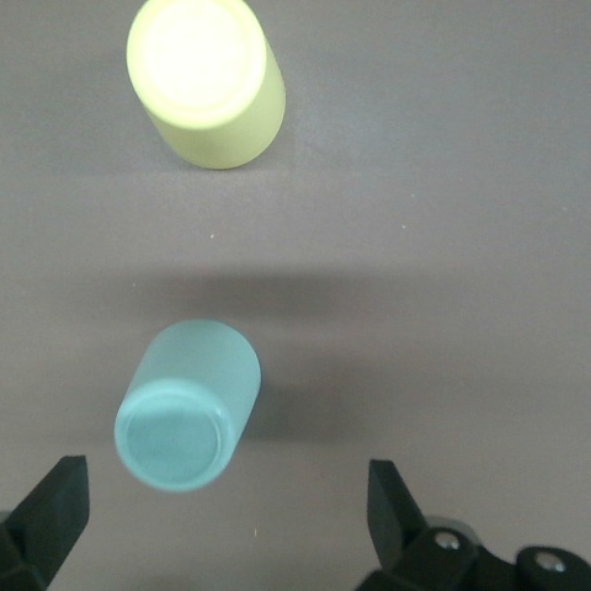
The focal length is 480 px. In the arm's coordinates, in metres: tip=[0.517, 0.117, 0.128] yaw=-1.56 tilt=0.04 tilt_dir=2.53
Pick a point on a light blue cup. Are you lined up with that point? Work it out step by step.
Light blue cup: at (191, 397)
Spot straight below the gripper: (245, 391)
Error right in the image ≈ -0.022 m
Error up in the image ≈ 0.009 m
Image right, in the arm's axes = (cos(yaw), sin(yaw)) = (cos(-1.56), sin(-1.56)) = (0.011, -1.000)
Image up, in the arm's axes = (-sin(yaw), cos(yaw)) = (1.000, 0.011)
Move = error right × image right + error up × image up = -0.022 × (0.011, -1.000) + 0.009 × (1.000, 0.011) = (0.009, 0.022) m
Target = tip + move = (0.517, 0.117) + (0.009, 0.022) = (0.526, 0.139) m
Length of the move = √(0.009² + 0.022²) = 0.024 m
Lined up (within 0.02 m)? 0.024 ≥ 0.02, so no
